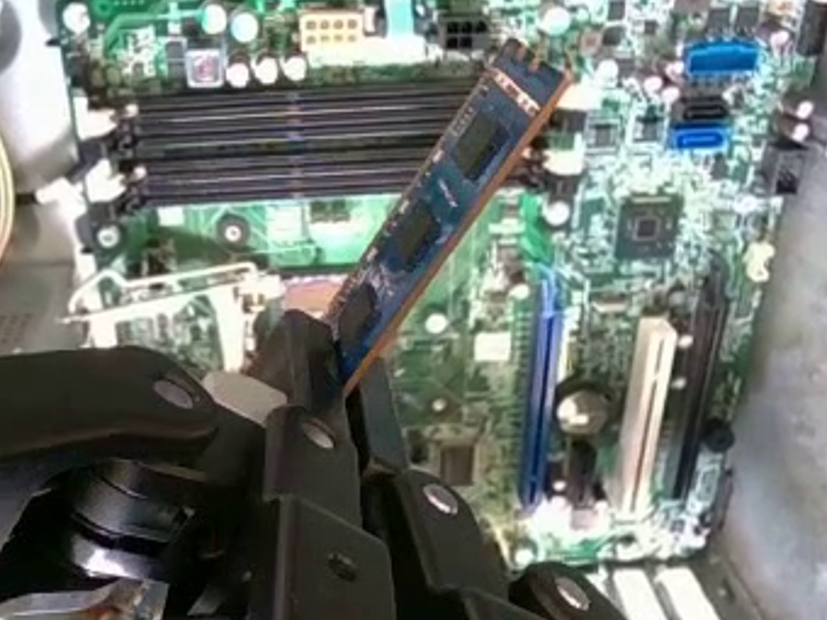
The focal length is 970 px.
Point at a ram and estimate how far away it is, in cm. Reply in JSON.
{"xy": [443, 215], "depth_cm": 13.4}
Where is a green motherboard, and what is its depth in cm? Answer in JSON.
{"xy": [602, 290], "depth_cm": 35.3}
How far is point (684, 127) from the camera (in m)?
0.315
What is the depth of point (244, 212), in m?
0.335
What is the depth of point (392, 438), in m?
0.132
